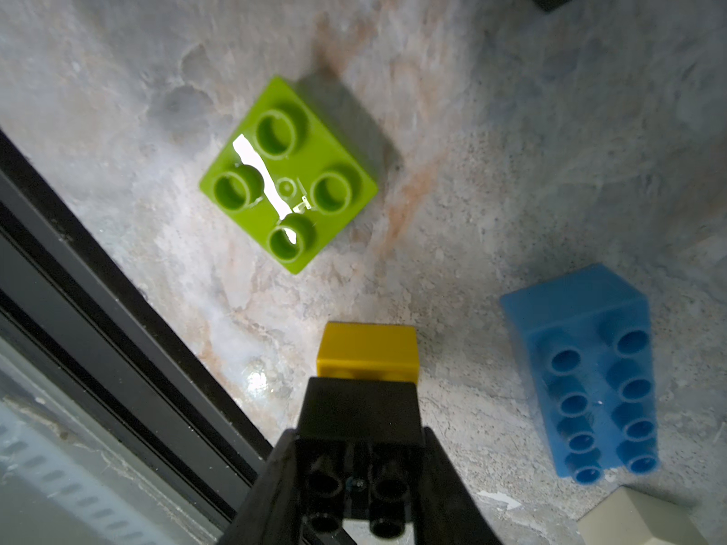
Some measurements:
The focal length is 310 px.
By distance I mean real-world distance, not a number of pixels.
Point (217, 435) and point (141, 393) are 4 centimeters apart.
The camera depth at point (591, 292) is 9 centimeters.
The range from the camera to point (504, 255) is 10 centimeters.
